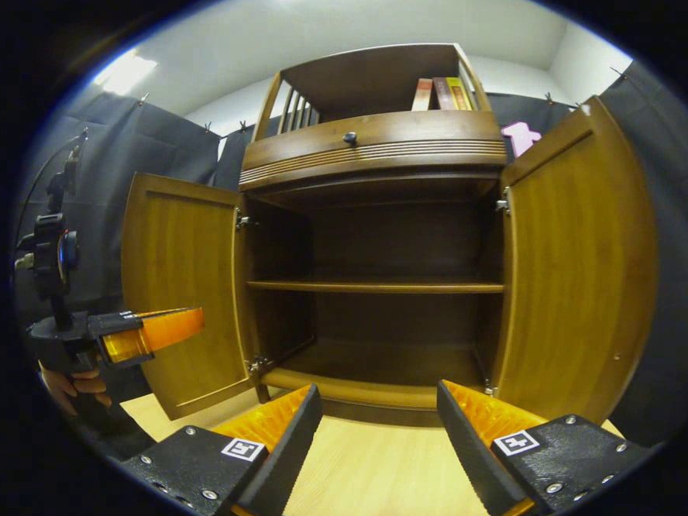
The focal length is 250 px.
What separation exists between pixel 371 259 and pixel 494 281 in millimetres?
499

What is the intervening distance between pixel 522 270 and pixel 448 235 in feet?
1.664

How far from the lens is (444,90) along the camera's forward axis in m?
0.538

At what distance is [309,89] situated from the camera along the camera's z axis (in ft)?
2.515

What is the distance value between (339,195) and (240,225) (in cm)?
26.4

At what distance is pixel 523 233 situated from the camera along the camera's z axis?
300 mm

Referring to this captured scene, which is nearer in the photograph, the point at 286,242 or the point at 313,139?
the point at 313,139

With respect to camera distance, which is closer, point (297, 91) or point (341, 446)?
point (341, 446)

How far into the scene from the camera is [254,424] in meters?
0.091

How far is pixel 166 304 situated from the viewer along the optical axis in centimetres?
36.6

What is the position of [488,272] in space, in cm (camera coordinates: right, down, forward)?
(35.0, 3.6, 53.0)

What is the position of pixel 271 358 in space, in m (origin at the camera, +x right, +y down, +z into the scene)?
(-0.219, 0.328, 0.652)

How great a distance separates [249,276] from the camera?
0.600 m

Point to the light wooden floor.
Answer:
[375,475]

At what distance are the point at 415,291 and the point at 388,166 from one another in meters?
0.272

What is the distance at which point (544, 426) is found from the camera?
5.1 centimetres

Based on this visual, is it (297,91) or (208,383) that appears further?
(297,91)

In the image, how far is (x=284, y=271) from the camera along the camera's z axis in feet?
2.484
